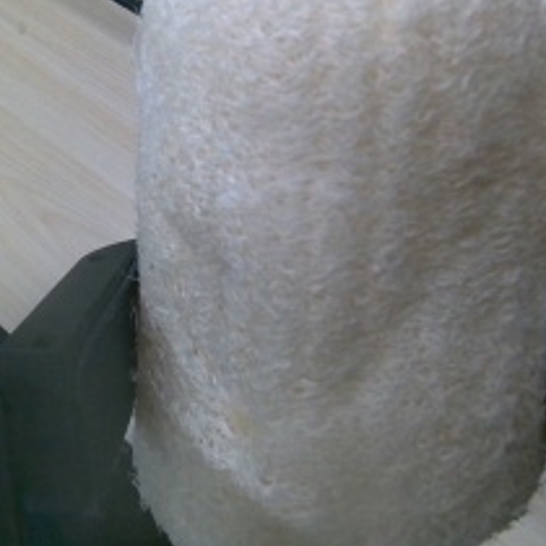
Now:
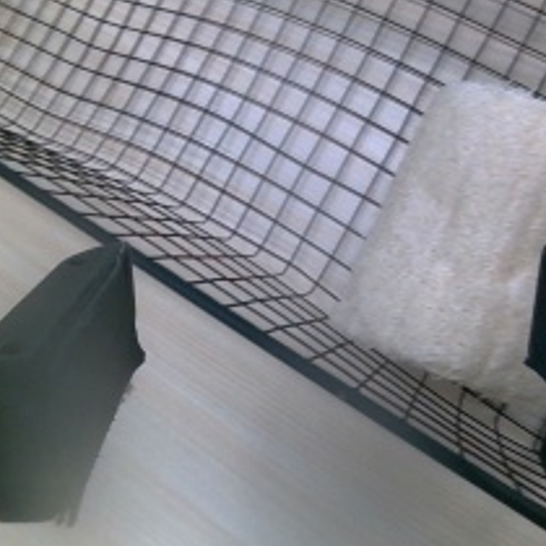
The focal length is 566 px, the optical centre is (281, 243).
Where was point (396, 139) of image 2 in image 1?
out of view
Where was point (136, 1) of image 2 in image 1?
out of view
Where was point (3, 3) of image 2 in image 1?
out of view
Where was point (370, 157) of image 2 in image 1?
out of view
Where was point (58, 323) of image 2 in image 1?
on the gripper
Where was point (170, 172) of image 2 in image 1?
out of view
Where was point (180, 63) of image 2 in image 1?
out of view
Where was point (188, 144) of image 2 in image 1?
out of view
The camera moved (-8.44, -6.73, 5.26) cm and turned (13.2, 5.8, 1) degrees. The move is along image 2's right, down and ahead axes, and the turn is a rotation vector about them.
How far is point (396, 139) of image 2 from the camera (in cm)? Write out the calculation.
In image 1: out of view, so can't triangulate
Depth by eye ≈ 21.1 cm
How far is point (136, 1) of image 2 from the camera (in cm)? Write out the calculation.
In image 1: out of view, so can't triangulate
Depth by eye ≈ 26.0 cm
